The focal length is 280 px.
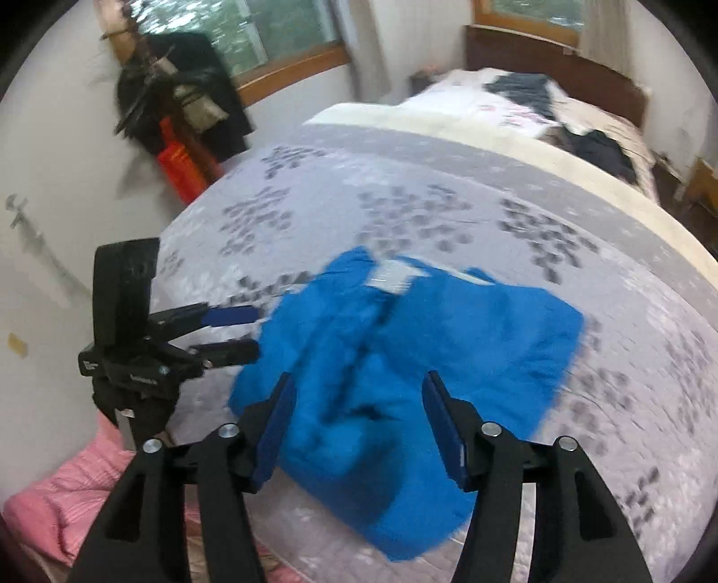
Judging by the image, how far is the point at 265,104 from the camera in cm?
124.2

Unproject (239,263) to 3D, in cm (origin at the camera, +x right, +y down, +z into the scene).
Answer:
(-20.8, -7.2, 44.4)

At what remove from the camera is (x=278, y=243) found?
448mm

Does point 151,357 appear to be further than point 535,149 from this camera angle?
No

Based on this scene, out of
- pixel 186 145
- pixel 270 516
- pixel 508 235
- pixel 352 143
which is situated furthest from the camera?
pixel 186 145

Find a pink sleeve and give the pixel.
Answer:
(63, 498)

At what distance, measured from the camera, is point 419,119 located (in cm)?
62.3

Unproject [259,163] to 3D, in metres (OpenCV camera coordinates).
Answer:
(-0.265, -0.372, 0.626)

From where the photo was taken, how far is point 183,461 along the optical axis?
0.211 feet

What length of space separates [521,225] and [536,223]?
0.105ft

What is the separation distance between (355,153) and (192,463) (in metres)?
0.630

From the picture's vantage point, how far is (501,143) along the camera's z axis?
51.0 cm

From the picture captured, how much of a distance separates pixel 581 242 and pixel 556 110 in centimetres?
180.7

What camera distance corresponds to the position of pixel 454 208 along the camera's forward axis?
42.1 cm

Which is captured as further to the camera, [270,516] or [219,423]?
[219,423]

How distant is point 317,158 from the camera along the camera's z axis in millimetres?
577

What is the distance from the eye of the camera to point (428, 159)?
1.655 feet

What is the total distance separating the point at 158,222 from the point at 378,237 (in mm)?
1265
